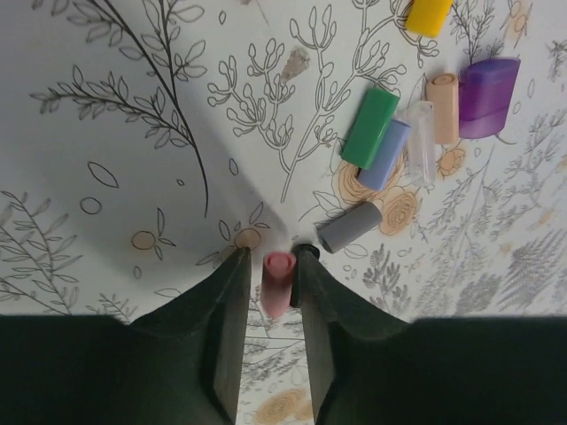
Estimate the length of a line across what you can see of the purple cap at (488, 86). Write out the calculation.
Physical span: about 3.4 cm
Edge pixels: (487, 136), (490, 59)
Span in pixels = sqrt((490 - 487)^2 + (136 - 59)^2) = 77 px
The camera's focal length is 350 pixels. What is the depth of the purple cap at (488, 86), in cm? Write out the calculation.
Depth = focal length * physical span / span in pixels = 350 * 3.4 / 77 = 15.5 cm
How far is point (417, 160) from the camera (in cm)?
16.2
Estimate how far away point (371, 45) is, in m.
0.126
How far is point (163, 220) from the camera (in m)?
0.124
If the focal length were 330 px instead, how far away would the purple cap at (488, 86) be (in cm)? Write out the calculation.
Depth = focal length * physical span / span in pixels = 330 * 3.4 / 77 = 14.6 cm
